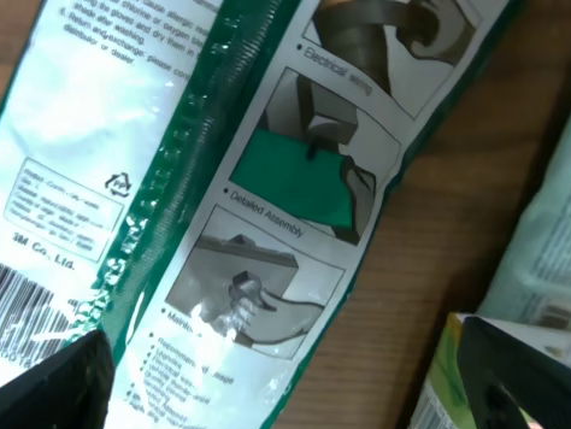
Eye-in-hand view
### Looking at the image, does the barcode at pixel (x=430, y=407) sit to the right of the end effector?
Yes

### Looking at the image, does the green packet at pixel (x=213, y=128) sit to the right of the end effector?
No

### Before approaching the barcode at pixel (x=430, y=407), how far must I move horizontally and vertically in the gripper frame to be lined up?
Right by 5.5 cm, down by 4.8 cm

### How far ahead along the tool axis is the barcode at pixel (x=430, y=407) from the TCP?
2.5 cm

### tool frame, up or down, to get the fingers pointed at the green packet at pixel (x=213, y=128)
Up

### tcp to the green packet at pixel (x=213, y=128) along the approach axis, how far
4.5 cm

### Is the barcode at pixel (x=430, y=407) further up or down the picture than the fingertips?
Down

